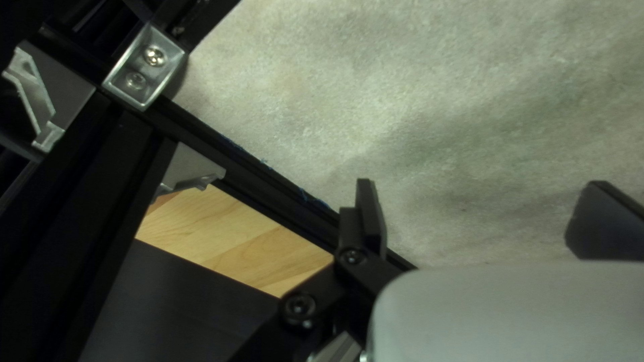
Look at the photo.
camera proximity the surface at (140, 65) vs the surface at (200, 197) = the surface at (140, 65)
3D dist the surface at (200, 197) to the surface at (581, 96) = 227 millimetres
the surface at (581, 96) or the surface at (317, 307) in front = the surface at (317, 307)
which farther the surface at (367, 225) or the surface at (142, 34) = the surface at (142, 34)
